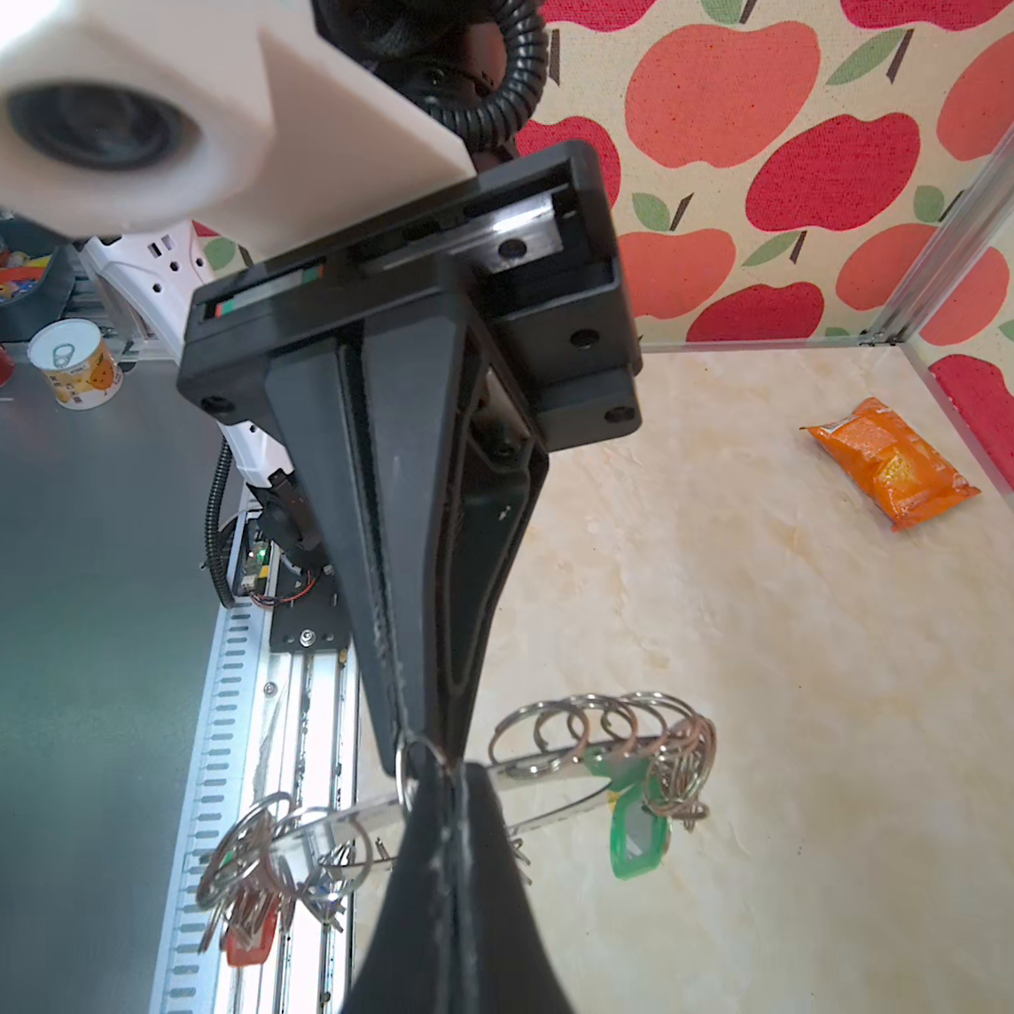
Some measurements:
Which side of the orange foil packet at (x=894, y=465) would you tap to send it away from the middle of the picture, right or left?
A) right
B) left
B)
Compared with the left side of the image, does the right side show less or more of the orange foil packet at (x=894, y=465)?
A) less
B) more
B)
